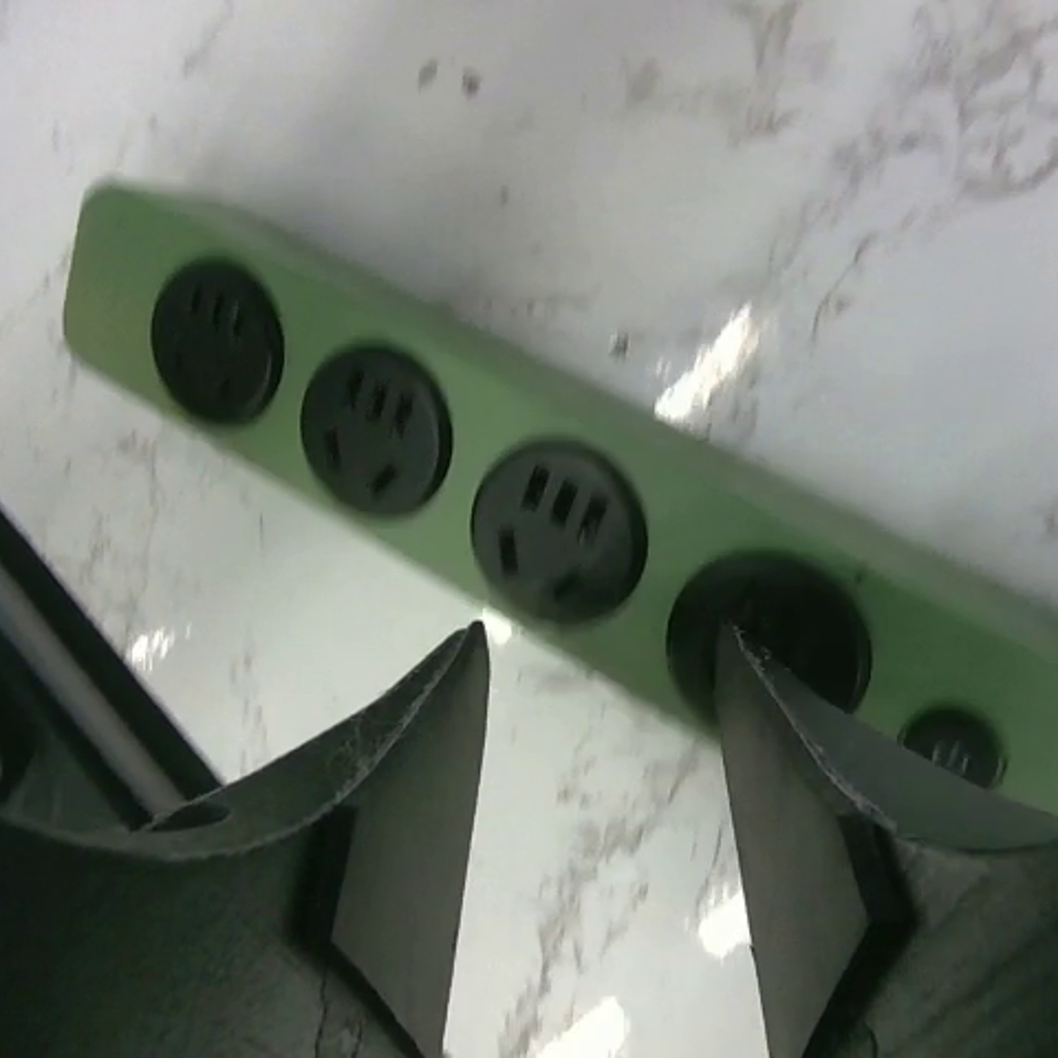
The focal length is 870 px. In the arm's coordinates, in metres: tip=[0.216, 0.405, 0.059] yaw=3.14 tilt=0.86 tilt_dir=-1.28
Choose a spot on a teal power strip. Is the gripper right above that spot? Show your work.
Teal power strip: pixel (177, 274)
Spot straight below the gripper: (627, 635)
Gap right in the image ≈ -0.103 m
Gap up in the image ≈ 0.077 m
Image right, in the arm's axes = (cos(yaw), sin(yaw)) = (cos(3.14), sin(3.14)) = (-1.000, 0.002)
Image up, in the arm's axes = (-sin(yaw), cos(yaw)) = (-0.002, -1.000)
Move = gap right × image right + gap up × image up = -0.103 × (-1.000, 0.002) + 0.077 × (-0.002, -1.000) = (0.103, -0.077) m
Target = tip + move = (0.216, 0.405) + (0.103, -0.077) = (0.319, 0.328) m
Distance to move = √(0.103² + (-0.077)²) = 0.129 m
Lined up (within 0.02 m)? 0.129 ≥ 0.02, so no
